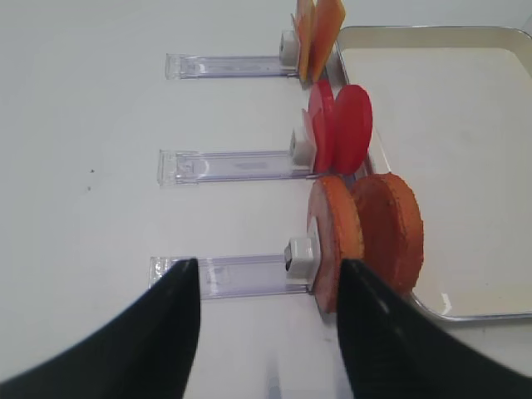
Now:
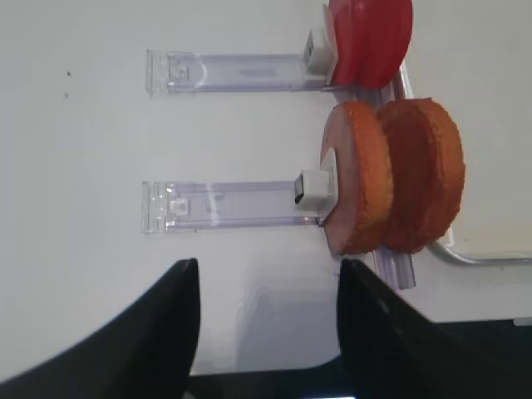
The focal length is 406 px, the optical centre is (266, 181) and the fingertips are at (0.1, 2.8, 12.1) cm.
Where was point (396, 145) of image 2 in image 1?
[367, 212]
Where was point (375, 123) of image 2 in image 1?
[344, 189]
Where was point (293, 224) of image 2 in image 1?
[285, 293]
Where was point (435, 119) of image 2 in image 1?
[394, 185]
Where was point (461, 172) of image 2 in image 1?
[420, 227]
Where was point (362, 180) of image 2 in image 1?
[336, 234]
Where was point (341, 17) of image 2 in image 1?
[317, 118]
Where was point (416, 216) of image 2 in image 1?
[388, 269]
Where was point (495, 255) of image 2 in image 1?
[475, 316]
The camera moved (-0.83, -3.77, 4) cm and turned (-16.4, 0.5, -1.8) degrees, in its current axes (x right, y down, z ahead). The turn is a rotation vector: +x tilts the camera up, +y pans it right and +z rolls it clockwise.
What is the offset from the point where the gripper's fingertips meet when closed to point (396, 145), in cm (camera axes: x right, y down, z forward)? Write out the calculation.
In image 1: (367, 212)
Lens distortion: small
Corrected for the turn = (367, 212) rotated by (16.4, -0.5, 1.8) degrees = (366, 98)
Shift in y = 98 − 145 = -47 px
Pixels from centre = 98 − 181 = -83 px
Depth = (focal length × move down − pixels from centre × move ahead) / shift = (406 × (-3.77) − (-83) × 4) / (-47) = (-1530.62 − (-332)) / (-47) = -1198.62 / (-47) = 25.5 cm
Right of the camera = (x − centre x) × depth / focal length = (396 − 266) × 25.5 / 406 = 8.2 cm
Down from the camera = (y − centre y) × depth / focal length = (145 − 181) × 25.5 / 406 = -2.3 cm
From the fingertips = (right, down, depth) − fingertips = (8.2, -2.3, 25.5) − (0.1, 2.8, 12.1) = (8.1, -5.1, 13.4) cm
Between the fingers? no
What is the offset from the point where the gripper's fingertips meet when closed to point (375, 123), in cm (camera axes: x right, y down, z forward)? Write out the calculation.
In image 1: (344, 189)
Lens distortion: small
Corrected for the turn = (344, 189) rotated by (16.4, -0.5, 1.8) degrees = (345, 73)
Shift in y = 73 − 123 = -50 px
Pixels from centre = 73 − 181 = -108 px
Depth = (focal length × move down − pixels from centre × move ahead) / shift = (406 × (-3.77) − (-108) × 4) / (-50) = (-1530.62 − (-432)) / (-50) = -1098.62 / (-50) = 22.0 cm
Right of the camera = (x − centre x) × depth / focal length = (375 − 266) × 22.0 / 406 = 5.9 cm
Down from the camera = (y − centre y) × depth / focal length = (123 − 181) × 22.0 / 406 = -3.1 cm
From the fingertips = (right, down, depth) − fingertips = (5.9, -3.1, 22.0) − (0.1, 2.8, 12.1) = (5.8, -5.9, 9.9) cm
Between the fingers? no
